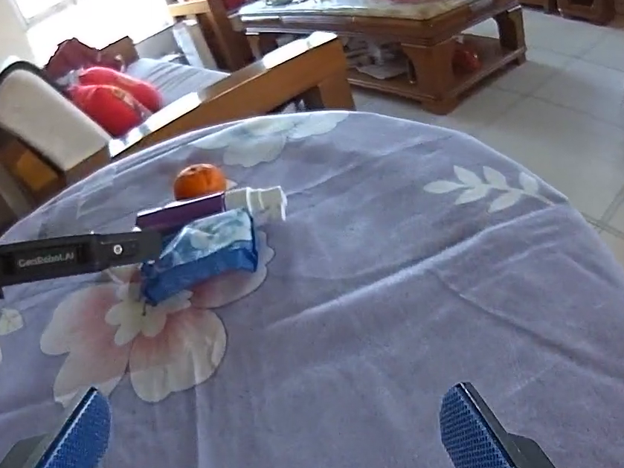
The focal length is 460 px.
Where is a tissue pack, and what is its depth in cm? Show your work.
Pixel: (205, 251)
Edges: (141, 273), (257, 235)
Span in pixels = sqrt((257 - 141)^2 + (273 - 235)^2) = 122 px
Physical span ≈ 7.8 cm
Distance = focal length * physical span / span in pixels = 460 * 7.8 / 122 = 29.4 cm
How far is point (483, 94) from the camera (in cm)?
178.2
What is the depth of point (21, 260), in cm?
20.5
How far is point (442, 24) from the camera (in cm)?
152.8
